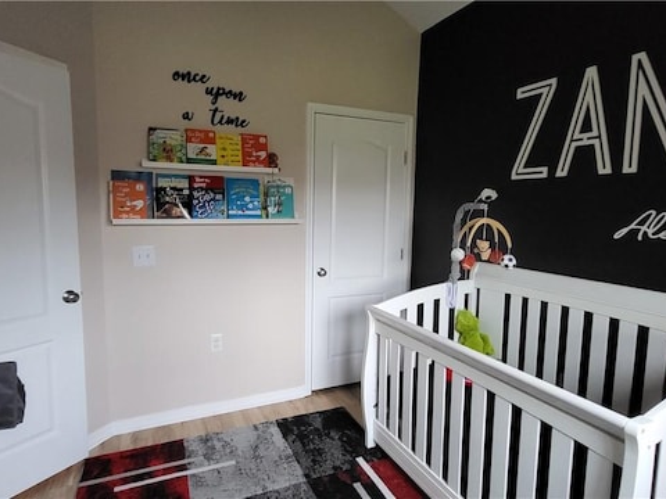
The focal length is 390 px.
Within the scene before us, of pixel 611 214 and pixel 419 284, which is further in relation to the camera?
pixel 419 284

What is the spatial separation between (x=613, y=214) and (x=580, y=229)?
162 mm

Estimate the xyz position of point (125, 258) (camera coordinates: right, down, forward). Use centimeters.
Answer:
(-116, 5, 217)

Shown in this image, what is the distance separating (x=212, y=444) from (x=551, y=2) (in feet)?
9.56

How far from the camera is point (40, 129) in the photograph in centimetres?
176

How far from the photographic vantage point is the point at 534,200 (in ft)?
6.85

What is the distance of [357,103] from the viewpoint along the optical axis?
271 cm

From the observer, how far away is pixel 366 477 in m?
1.92

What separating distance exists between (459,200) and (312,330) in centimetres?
132

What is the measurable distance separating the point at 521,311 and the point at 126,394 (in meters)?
2.27

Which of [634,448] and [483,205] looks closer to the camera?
[634,448]

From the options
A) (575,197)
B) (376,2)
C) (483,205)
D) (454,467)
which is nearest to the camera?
(454,467)

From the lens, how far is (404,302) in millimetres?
2154

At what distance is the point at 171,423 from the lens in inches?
93.4

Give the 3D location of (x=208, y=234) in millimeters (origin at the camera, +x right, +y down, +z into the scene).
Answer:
(-749, -87, 2356)

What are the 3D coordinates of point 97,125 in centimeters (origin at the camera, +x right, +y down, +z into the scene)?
(-124, -65, 205)

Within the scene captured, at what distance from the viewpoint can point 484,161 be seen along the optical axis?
2385mm

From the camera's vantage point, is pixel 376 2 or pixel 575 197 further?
pixel 376 2

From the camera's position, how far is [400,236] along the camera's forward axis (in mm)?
2981

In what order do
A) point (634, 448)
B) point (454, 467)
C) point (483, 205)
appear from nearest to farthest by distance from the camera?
point (634, 448) → point (454, 467) → point (483, 205)

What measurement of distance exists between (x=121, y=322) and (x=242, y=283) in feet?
2.32

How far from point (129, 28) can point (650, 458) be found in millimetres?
2736

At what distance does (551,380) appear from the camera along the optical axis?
198 cm
